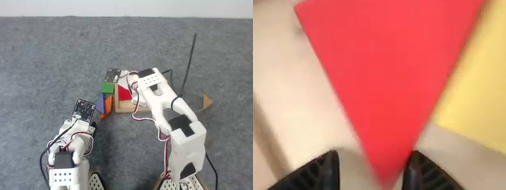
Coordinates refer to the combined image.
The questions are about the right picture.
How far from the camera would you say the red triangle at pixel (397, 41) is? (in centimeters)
around 11.5 centimeters
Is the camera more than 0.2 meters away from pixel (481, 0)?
no
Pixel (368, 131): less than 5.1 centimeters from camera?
no
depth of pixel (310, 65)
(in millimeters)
around 118 millimeters
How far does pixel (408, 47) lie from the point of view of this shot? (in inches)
around 4.6 inches
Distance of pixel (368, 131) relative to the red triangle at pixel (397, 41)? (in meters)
around 0.032 meters
